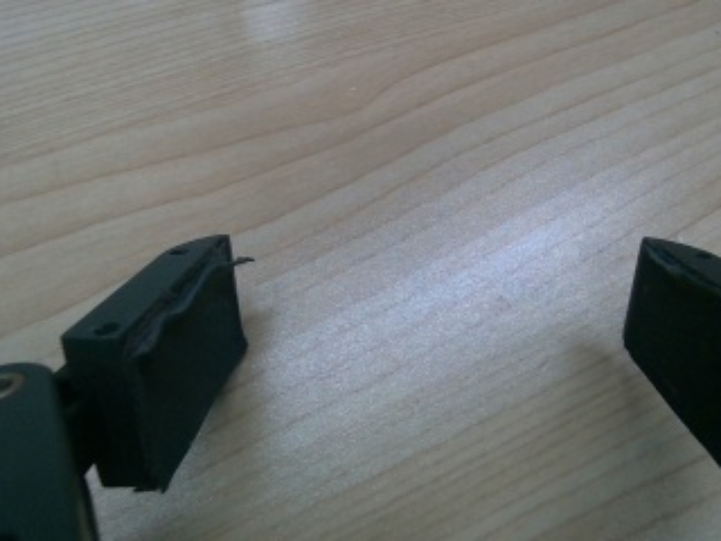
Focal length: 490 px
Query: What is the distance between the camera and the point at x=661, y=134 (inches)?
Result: Looks like 5.1 inches.
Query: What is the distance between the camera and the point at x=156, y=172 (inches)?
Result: Looks like 4.9 inches.
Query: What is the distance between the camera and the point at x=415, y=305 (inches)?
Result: Looks like 4.3 inches.
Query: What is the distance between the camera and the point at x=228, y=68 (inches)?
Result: Looks like 5.5 inches.
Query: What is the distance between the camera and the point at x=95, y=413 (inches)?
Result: Looks like 2.6 inches.
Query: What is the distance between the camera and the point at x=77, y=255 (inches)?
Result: Looks like 4.5 inches.
